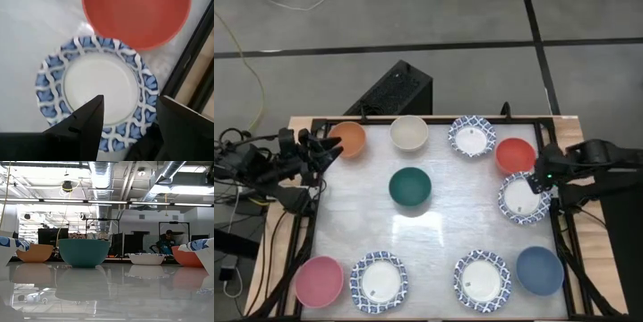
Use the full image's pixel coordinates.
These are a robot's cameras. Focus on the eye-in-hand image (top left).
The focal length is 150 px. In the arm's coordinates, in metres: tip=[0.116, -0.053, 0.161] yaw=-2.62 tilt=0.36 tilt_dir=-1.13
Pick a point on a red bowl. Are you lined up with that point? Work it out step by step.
Red bowl: at (135, 15)
Going straight down, the gripper lands at: (117, 84)
Error right in the picture ~ 0.032 m
Error up in the picture ~ 0.127 m
Picture right, in the arm's axes = (cos(yaw), sin(yaw)) = (cos(-2.62), sin(-2.62)) = (-0.867, -0.498)
Picture up, in the arm's axes = (-sin(yaw), cos(yaw)) = (0.498, -0.867)
Move = error right * picture right + error up * picture up = 0.032 * (-0.867, -0.498) + 0.127 * (0.498, -0.867) = (0.036, -0.126) m
Goal = tip + move = (0.116, -0.053) + (0.036, -0.126) = (0.152, -0.179) m
Distance to move = sqrt(0.036**2 + (-0.126)**2) = 0.131 m
Lined up (within 0.02 m)? 0.131 >= 0.02, so no
